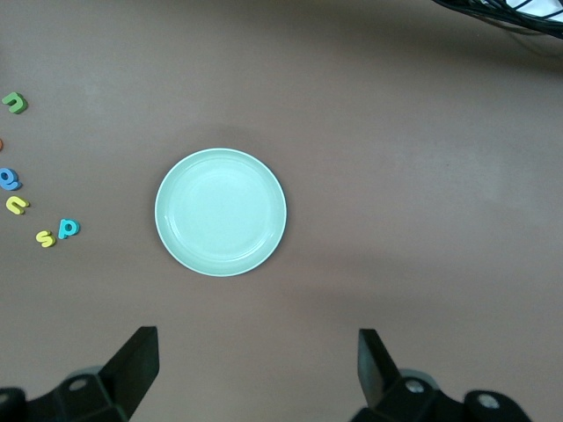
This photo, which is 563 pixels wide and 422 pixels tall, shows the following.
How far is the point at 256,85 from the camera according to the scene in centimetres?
52.6

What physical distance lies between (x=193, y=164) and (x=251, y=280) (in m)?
0.209

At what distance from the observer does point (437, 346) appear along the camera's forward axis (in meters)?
0.610

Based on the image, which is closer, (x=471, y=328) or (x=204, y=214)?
(x=204, y=214)

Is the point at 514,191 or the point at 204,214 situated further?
the point at 514,191

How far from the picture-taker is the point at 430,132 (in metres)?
0.559

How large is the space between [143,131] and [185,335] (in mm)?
337

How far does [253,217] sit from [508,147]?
447 mm

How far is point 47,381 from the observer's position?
556 millimetres

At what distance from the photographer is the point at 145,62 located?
50.7 centimetres

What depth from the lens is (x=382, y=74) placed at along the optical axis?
1.772ft

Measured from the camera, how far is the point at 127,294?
54.9cm

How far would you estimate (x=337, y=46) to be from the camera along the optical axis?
529 millimetres

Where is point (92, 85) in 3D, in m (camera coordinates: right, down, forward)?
(-0.285, -0.190, 0.504)

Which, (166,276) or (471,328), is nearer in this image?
(166,276)

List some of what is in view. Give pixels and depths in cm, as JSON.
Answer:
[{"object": "green plate", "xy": [221, 213], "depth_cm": 54.1}]

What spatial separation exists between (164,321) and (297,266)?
0.237 meters

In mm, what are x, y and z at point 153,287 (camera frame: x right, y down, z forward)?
(-212, 122, 552)
